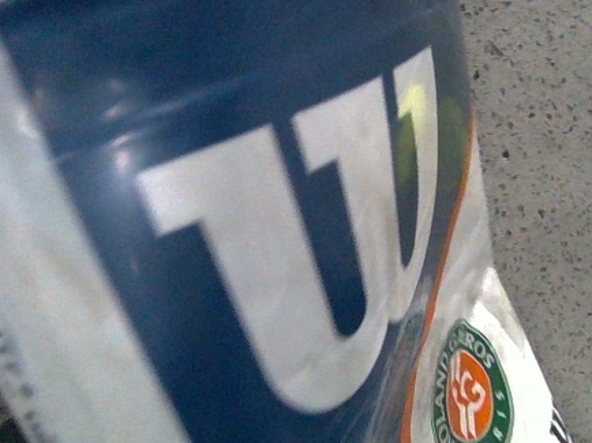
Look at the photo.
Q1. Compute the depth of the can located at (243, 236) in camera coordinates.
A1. Approximately 3.4 inches

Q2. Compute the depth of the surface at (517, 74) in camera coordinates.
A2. Approximately 6.2 inches

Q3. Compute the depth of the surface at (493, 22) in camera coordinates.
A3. Approximately 5.9 inches

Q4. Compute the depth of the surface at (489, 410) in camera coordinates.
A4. Approximately 4.3 inches

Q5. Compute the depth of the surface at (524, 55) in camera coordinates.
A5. Approximately 6.2 inches

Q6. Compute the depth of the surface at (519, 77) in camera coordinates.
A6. Approximately 6.2 inches

